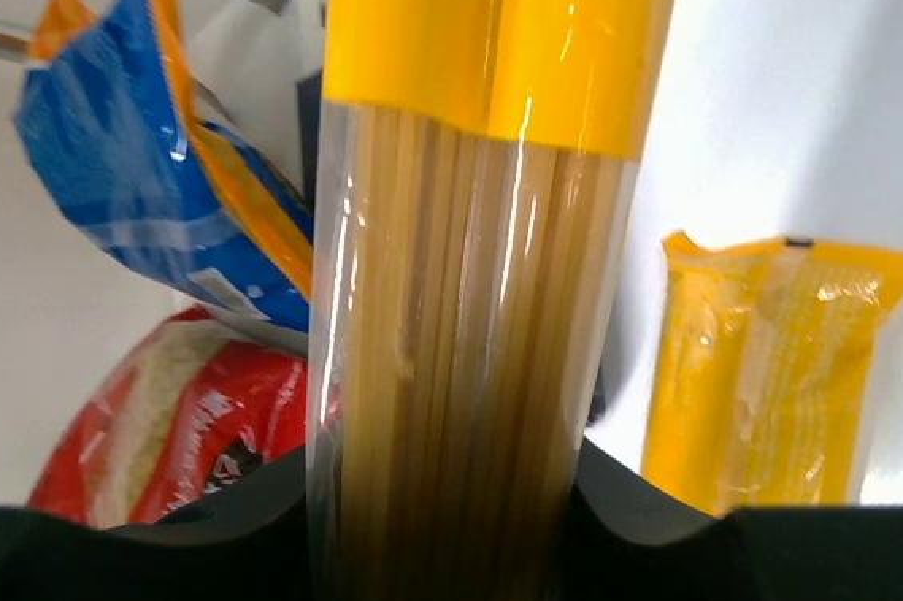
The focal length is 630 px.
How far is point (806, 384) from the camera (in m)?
0.220
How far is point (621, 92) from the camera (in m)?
0.072
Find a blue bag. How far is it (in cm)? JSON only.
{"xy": [151, 176], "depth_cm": 27.4}
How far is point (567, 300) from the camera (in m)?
0.078
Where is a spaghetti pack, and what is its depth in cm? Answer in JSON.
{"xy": [459, 256], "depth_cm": 7.5}
